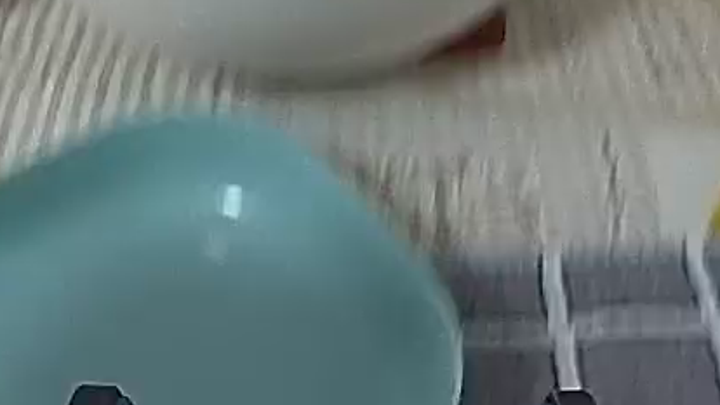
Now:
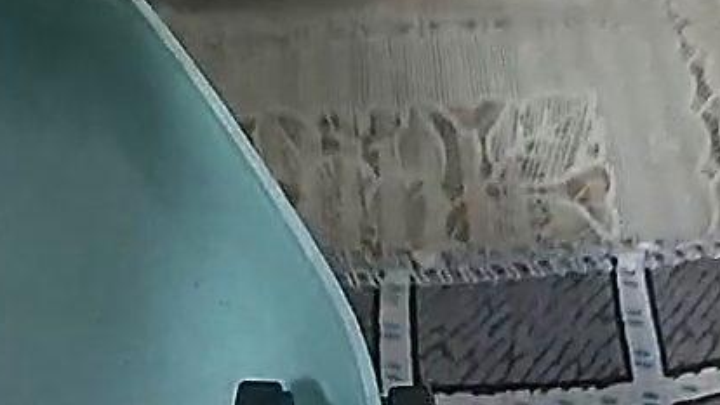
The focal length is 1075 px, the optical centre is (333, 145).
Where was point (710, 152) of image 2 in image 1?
[610, 196]
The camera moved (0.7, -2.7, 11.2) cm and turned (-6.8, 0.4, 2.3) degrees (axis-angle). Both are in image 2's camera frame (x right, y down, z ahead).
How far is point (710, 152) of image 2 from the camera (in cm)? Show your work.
In image 1: (610, 196)
Lens distortion: too large to triangulate
Depth by eye ≈ 20.0 cm
